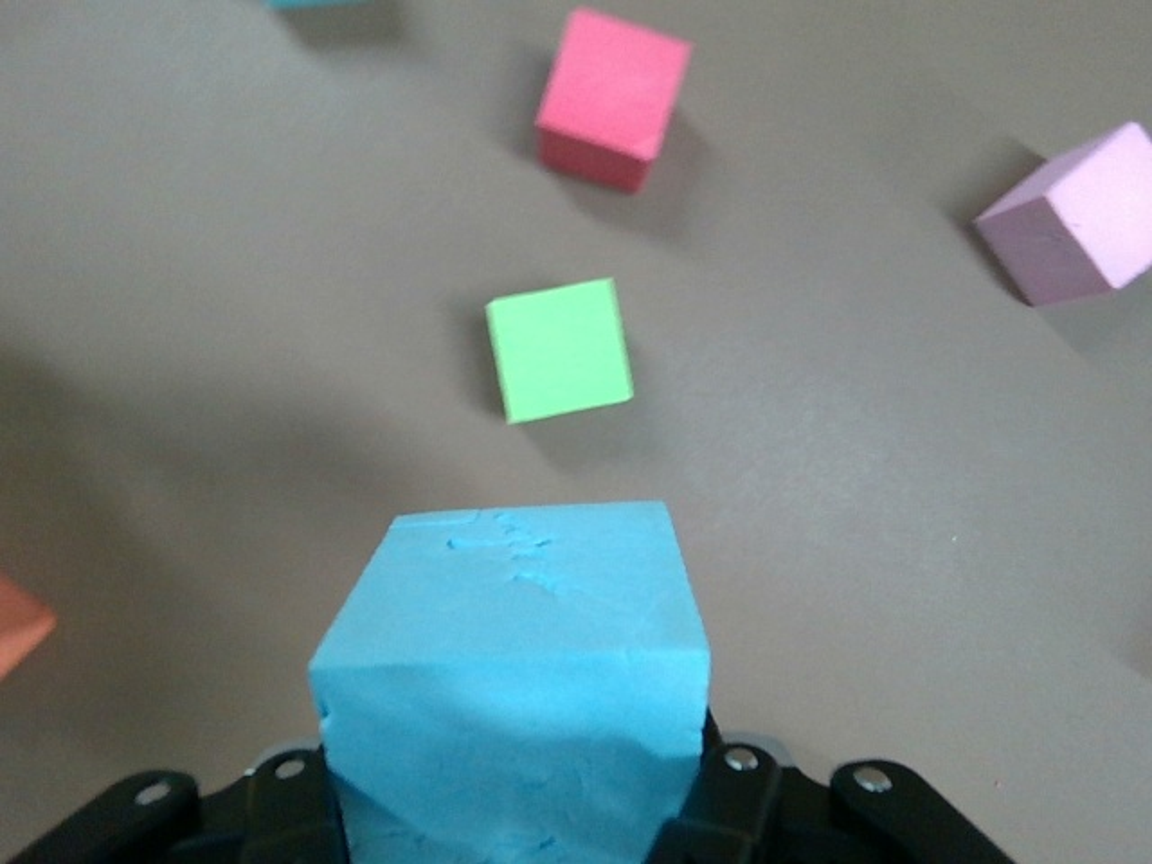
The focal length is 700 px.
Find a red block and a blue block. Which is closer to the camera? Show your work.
Red block: at (618, 71), depth ≈ 33.7 cm
Blue block: at (510, 666), depth ≈ 10.4 cm
Depths: 10.4 < 33.7
Closer to the camera: blue block
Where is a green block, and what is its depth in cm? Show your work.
Location: (558, 337)
Opposite edges: (497, 362), (623, 337)
Span in pixels = sqrt((623 - 497)^2 + (362 - 337)^2) = 128 px
Actual span ≈ 6.2 cm
Distance from the camera = focal length * actual span / span in pixels = 700 * 6.2 / 128 = 33.9 cm
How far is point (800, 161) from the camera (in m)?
0.40
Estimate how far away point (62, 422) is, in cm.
38.7
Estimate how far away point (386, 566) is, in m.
0.13
